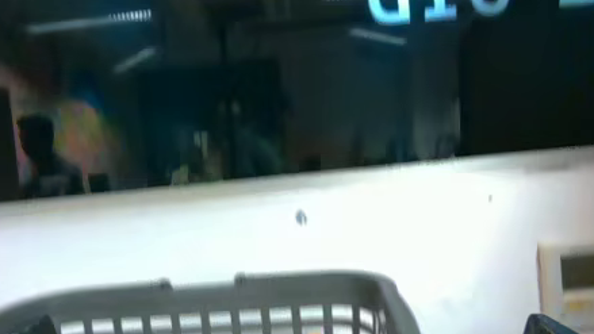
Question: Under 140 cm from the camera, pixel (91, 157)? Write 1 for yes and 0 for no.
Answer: 1

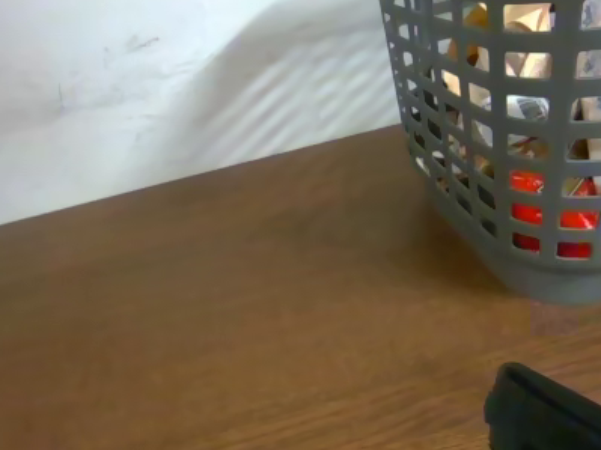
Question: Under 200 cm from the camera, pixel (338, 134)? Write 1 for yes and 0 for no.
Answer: 1

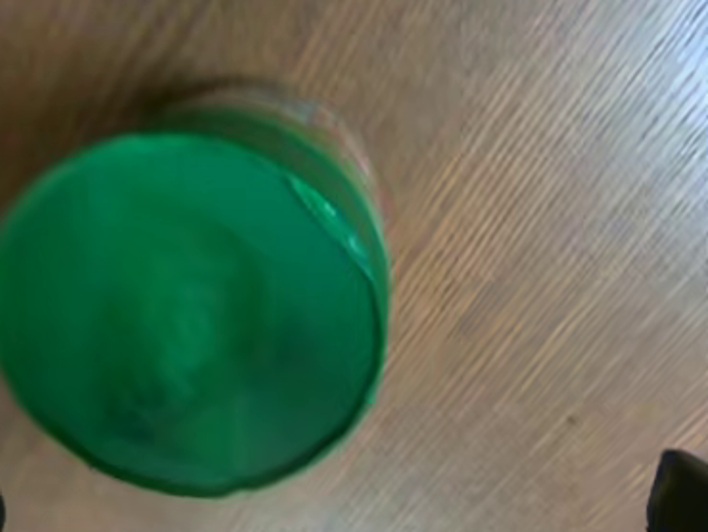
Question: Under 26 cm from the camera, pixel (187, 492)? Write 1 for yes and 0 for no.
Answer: 1

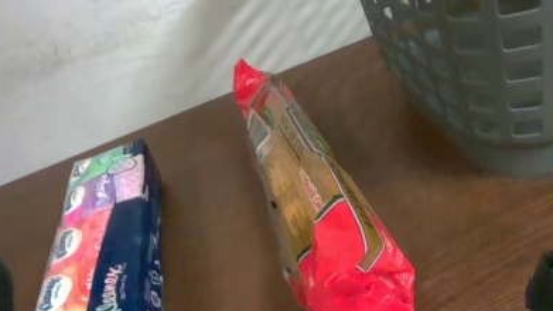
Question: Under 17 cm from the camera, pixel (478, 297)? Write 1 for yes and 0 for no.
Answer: 0

